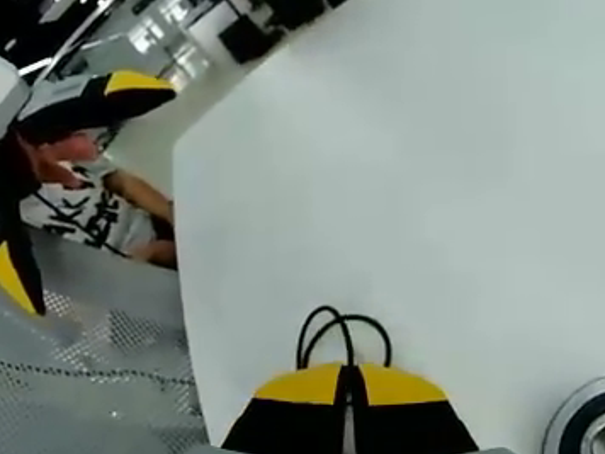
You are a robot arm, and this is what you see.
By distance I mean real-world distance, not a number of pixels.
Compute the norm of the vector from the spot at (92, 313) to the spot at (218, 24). About 358 centimetres.
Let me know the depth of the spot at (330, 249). Depth: 19 centimetres.
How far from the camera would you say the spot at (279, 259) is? The camera is 21 centimetres from the spot at (279, 259).
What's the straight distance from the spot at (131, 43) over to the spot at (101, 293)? About 541 centimetres.
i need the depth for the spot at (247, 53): The spot at (247, 53) sits about 328 centimetres away.
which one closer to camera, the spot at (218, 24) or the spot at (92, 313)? the spot at (92, 313)
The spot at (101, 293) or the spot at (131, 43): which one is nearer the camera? The spot at (101, 293) is nearer.
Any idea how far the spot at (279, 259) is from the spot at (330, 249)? 4 centimetres
